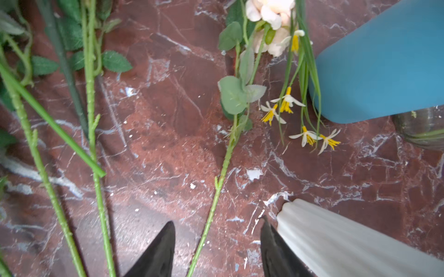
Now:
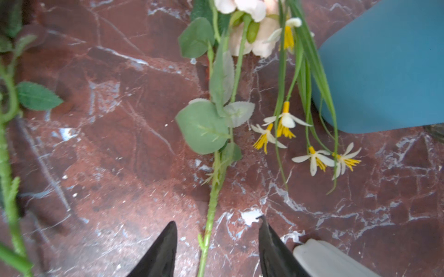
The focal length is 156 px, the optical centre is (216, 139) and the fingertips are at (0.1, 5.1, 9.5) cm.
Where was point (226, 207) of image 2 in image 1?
[236, 163]
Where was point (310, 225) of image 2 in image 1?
[298, 189]
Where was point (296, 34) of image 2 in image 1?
[300, 41]
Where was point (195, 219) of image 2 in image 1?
[212, 169]
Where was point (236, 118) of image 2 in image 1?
[251, 96]
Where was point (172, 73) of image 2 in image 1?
[207, 59]
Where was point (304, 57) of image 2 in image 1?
[304, 58]
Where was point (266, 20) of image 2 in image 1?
[280, 29]
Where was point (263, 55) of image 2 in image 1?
[276, 54]
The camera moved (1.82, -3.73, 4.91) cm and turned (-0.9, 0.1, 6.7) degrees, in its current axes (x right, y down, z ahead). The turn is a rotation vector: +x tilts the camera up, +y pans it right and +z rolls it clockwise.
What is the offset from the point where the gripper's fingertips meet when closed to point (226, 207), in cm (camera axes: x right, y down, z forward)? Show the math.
Same point in image 1: (236, 163)
Lens distortion: small
With the camera's turn undone = (236, 163) rotated by (0.9, -0.1, -6.7) degrees = (238, 158)
Disparity in y = 158 - 207 = -49 px
Pixels from centre = 158 - 139 = 19 px
Depth = (focal length * move down - pixels from centre * move ahead) / disparity = (156 * (-3.73) - 19 * 4.91) / (-49) = (-581.88 - 93.29) / (-49) = -675.17 / (-49) = 13.8 cm
Right of the camera: about 0.8 cm
Down from the camera: about 5.6 cm
Offset = (right, down, depth) - fingertips = (0.8, 5.6, 13.8) - (0.1, 5.1, 9.5) = (0.7, 0.5, 4.3) cm
Between the fingers? no
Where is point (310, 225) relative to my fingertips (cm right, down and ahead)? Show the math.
Same point in image 1: (298, 189)
Lens distortion: small
With the camera's turn undone = (298, 189) rotated by (0.9, -0.1, -6.7) degrees = (302, 176)
Disparity in y = 176 - 225 = -49 px
Pixels from centre = 176 - 139 = 37 px
Depth = (focal length * move down - pixels from centre * move ahead) / disparity = (156 * (-3.73) - 37 * 4.91) / (-49) = (-581.88 - 181.67) / (-49) = -763.55 / (-49) = 15.6 cm
Right of the camera: about 9.4 cm
Down from the camera: about 8.0 cm
Offset = (right, down, depth) - fingertips = (9.4, 8.0, 15.6) - (0.1, 5.1, 9.5) = (9.3, 2.9, 6.1) cm
Between the fingers? no
